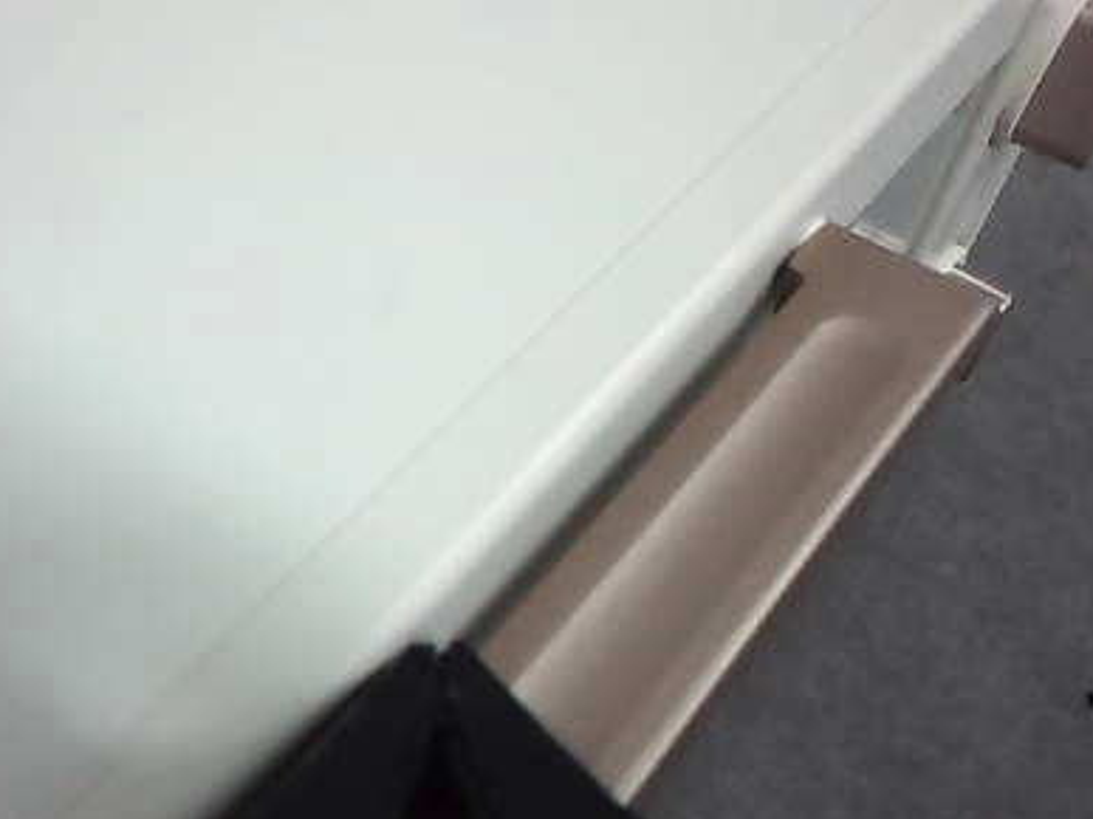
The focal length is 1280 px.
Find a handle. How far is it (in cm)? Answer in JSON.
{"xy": [741, 495], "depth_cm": 16.1}
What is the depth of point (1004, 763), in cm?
33.7
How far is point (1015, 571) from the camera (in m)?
0.373
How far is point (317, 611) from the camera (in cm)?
13.2
